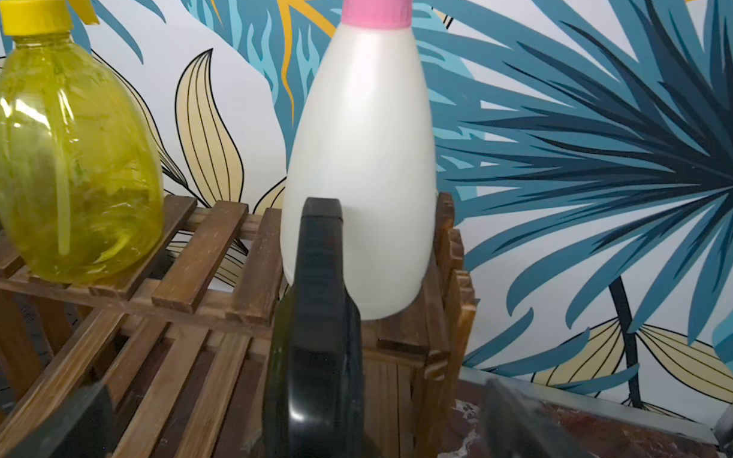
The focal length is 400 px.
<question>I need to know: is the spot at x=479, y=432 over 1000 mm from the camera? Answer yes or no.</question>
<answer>no</answer>
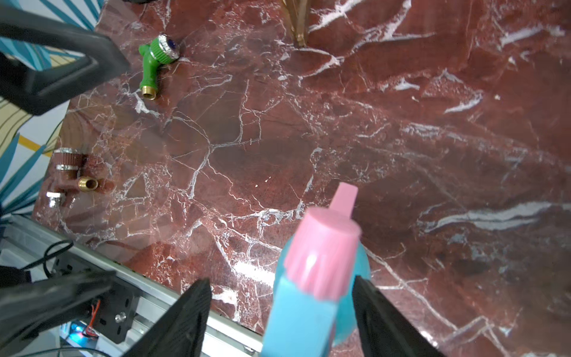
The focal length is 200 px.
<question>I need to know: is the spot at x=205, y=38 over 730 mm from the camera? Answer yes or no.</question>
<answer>no</answer>
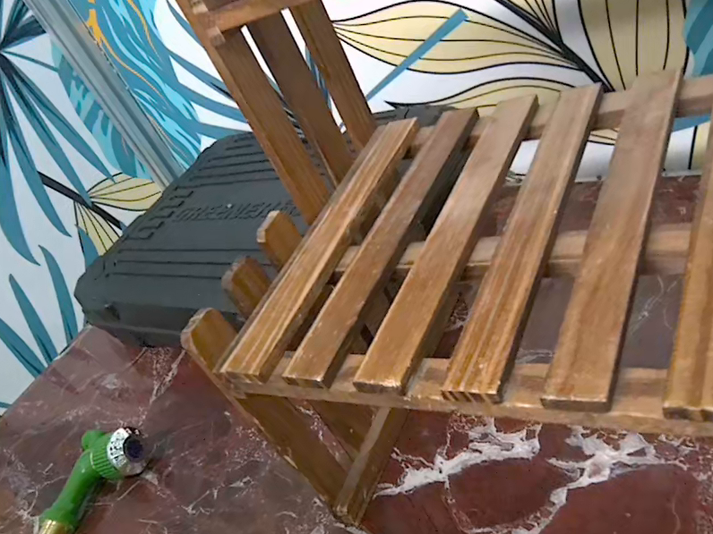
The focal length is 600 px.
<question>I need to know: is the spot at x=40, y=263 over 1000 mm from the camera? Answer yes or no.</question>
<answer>no</answer>
